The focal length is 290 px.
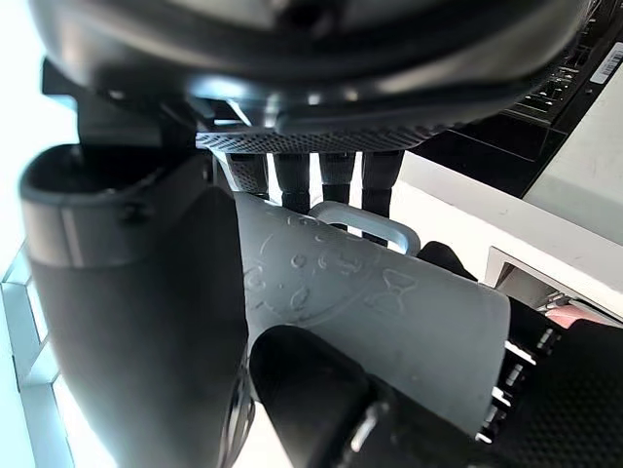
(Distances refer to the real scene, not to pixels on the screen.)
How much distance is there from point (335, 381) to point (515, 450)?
0.295ft

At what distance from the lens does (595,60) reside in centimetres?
33.7

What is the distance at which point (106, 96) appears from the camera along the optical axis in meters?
0.046

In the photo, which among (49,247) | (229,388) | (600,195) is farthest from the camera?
(600,195)

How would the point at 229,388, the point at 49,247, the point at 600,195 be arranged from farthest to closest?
the point at 600,195 > the point at 229,388 > the point at 49,247

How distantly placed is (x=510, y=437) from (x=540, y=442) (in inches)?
0.45

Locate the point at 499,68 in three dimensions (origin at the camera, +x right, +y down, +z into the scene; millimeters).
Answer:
(30, -28, 47)

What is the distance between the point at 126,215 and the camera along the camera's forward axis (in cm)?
4.2

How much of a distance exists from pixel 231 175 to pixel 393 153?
0.225 feet

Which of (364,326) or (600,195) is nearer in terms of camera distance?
(364,326)

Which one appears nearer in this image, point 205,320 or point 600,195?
point 205,320

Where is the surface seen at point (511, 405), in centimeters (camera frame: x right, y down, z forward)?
(7.6, 6.3, 11.2)

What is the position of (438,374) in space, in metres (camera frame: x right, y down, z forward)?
(0.028, 0.031, 0.067)

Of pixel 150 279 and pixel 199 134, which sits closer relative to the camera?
pixel 150 279

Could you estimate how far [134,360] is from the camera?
1.88 inches

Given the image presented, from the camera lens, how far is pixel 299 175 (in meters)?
0.131

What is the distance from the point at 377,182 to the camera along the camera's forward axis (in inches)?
5.17

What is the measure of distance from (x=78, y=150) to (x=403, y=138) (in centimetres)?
6.8

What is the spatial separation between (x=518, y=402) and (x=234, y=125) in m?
0.136

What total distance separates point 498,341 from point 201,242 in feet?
0.226

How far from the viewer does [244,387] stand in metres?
0.070

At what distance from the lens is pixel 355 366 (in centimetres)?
6.4

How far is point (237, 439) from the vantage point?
72 mm
